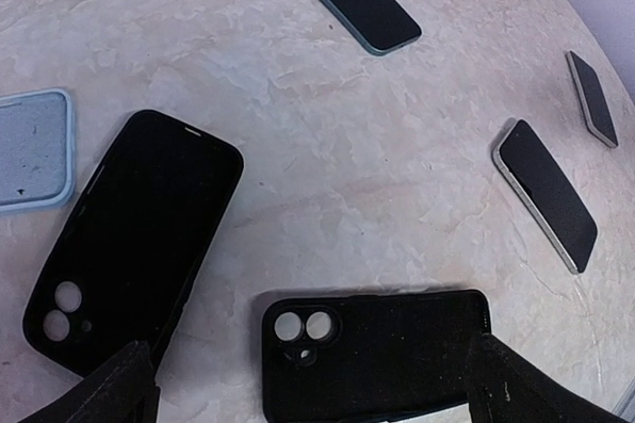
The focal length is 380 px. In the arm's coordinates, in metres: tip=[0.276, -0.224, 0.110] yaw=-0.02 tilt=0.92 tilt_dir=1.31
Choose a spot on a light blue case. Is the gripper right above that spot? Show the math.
Light blue case: pixel (19, 136)
Spot straight below the gripper: (251, 351)
Offset right in the image ≈ -0.153 m
Offset up in the image ≈ 0.109 m
Image right, in the arm's axes = (cos(yaw), sin(yaw)) = (cos(-0.02), sin(-0.02)) = (1.000, -0.020)
Image up, in the arm's axes = (-sin(yaw), cos(yaw)) = (0.020, 1.000)
Move = offset right × image right + offset up × image up = -0.153 × (1.000, -0.020) + 0.109 × (0.020, 1.000) = (-0.151, 0.112) m
Target = tip + move = (0.276, -0.224) + (-0.151, 0.112) = (0.125, -0.112) m
Distance to move = √((-0.151)² + 0.112²) = 0.188 m
Lined up (within 0.02 m)? 0.188 ≥ 0.02, so no
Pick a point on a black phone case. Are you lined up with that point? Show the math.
Black phone case: pixel (124, 291)
Spot straight below the gripper: (251, 351)
Offset right in the image ≈ -0.069 m
Offset up in the image ≈ 0.027 m
Image right, in the arm's axes = (cos(yaw), sin(yaw)) = (cos(-0.02), sin(-0.02)) = (1.000, -0.020)
Image up, in the arm's axes = (-sin(yaw), cos(yaw)) = (0.020, 1.000)
Move = offset right × image right + offset up × image up = -0.069 × (1.000, -0.020) + 0.027 × (0.020, 1.000) = (-0.068, 0.028) m
Target = tip + move = (0.276, -0.224) + (-0.068, 0.028) = (0.208, -0.196) m
Distance to move = √((-0.068)² + 0.028²) = 0.074 m
Lined up (within 0.02 m)? 0.074 ≥ 0.02, so no
